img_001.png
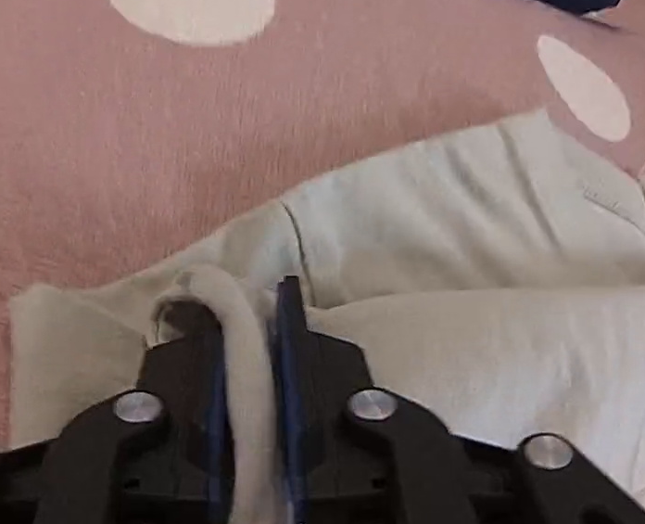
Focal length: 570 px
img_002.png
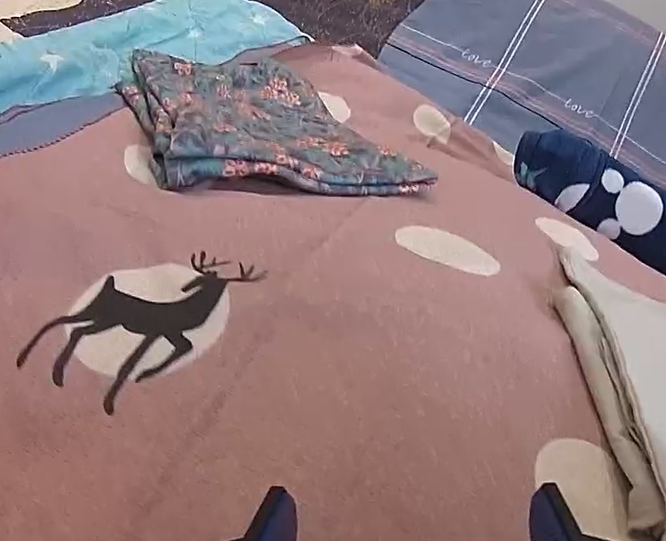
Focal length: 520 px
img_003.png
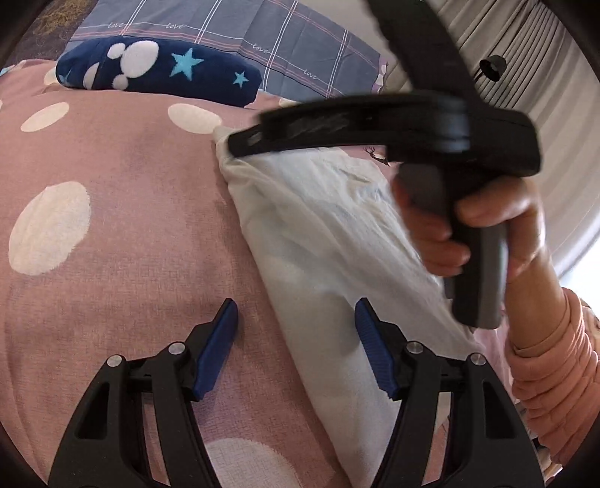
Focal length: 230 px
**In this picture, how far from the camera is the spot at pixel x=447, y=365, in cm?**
About 6.6 centimetres from the camera.

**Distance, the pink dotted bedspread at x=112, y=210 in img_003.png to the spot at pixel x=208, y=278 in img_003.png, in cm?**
Looks like 7.7 centimetres.

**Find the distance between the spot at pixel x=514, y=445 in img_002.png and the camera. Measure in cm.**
About 19.1 centimetres.

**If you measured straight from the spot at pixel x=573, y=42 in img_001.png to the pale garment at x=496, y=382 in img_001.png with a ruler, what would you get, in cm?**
About 23.4 centimetres.

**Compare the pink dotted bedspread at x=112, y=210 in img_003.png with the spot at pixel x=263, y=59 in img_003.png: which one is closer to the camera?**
It's the pink dotted bedspread at x=112, y=210 in img_003.png.

